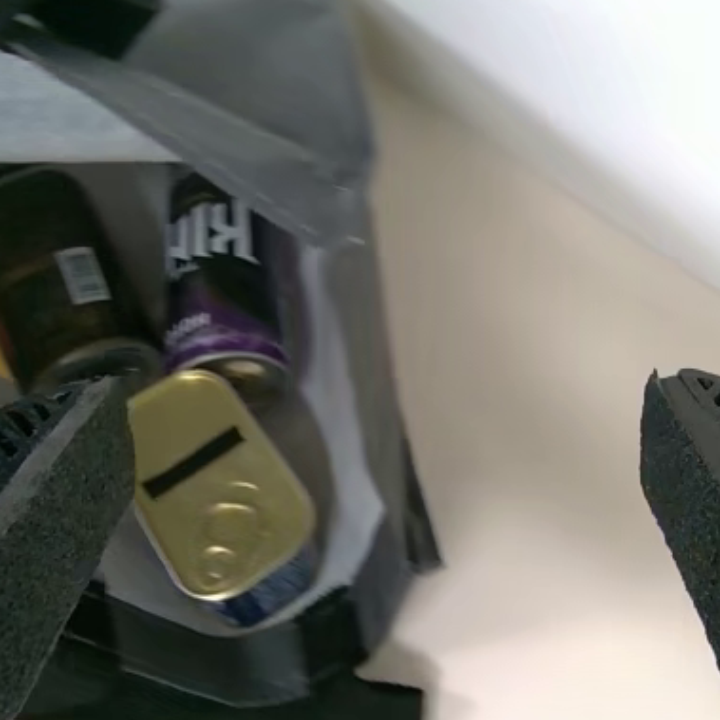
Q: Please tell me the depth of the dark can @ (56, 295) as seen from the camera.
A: 32.1 centimetres
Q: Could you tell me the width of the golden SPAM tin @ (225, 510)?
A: 5.7 centimetres
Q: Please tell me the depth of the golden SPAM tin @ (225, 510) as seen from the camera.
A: 28.7 centimetres
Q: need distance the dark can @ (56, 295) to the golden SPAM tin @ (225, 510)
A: 12.4 centimetres
